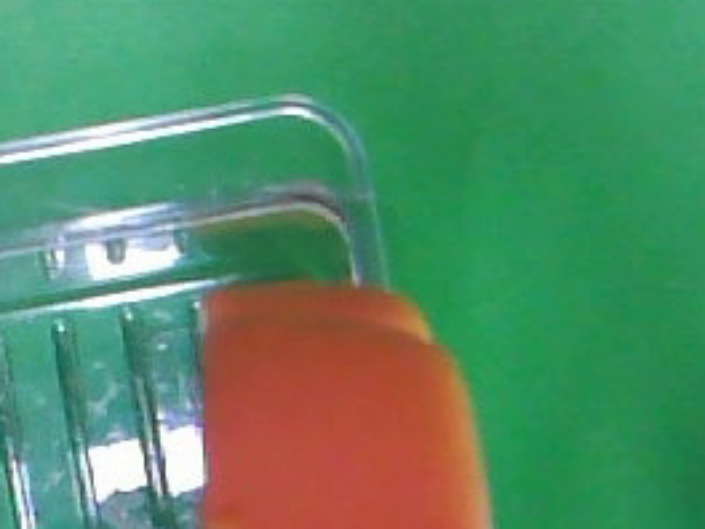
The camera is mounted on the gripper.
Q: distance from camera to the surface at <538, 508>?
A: 211 millimeters
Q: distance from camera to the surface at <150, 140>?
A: 214 millimeters
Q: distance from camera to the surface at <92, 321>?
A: 210 millimeters
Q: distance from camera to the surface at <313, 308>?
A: 101 millimeters
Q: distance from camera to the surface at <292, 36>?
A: 216 millimeters
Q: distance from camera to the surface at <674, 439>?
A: 213 millimeters
